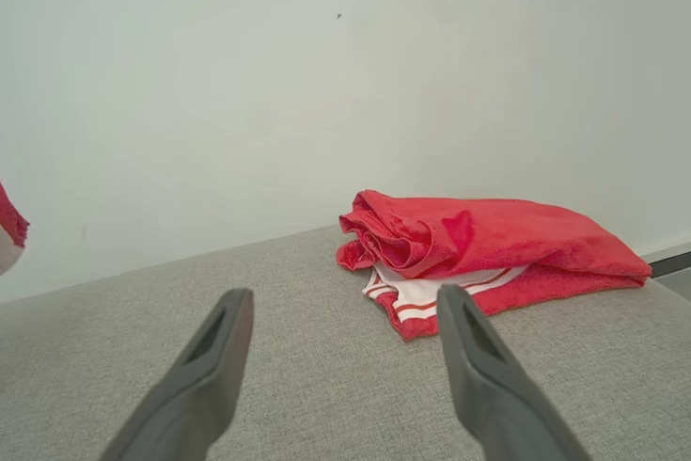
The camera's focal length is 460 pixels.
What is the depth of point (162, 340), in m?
0.321
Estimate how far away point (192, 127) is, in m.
0.575
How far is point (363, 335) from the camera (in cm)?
30.7
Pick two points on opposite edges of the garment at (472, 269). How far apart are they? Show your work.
Real span: about 23.8 cm
Opposite edges: (338, 261), (645, 281)
Apparent span = sqrt((645 - 338)^2 + (281 - 261)^2) = 308 px
